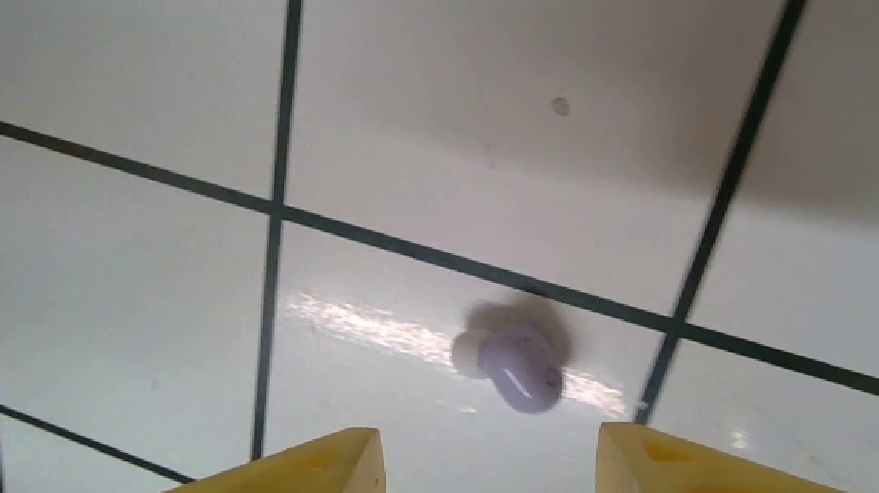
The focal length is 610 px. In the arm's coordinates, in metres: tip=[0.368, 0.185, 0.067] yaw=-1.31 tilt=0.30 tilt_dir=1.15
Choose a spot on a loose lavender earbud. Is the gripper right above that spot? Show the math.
Loose lavender earbud: pixel (518, 364)
Spot straight below the gripper: (535, 332)
Offset right in the image ≈ -0.003 m
Offset up in the image ≈ -0.007 m
Image right, in the arm's axes = (cos(yaw), sin(yaw)) = (cos(-1.31), sin(-1.31)) = (0.258, -0.966)
Image up, in the arm's axes = (-sin(yaw), cos(yaw)) = (0.966, 0.258)
Move = offset right * image right + offset up * image up = -0.003 * (0.258, -0.966) + (-0.007) * (0.966, 0.258) = (-0.008, 0.001) m
Target = tip + move = (0.368, 0.185) + (-0.008, 0.001) = (0.360, 0.186) m
Length of the move = sqrt((-0.008)^2 + 0.001^2) = 0.008 m
Lined up (within 0.02 m)? 0.008 < 0.02, so yes
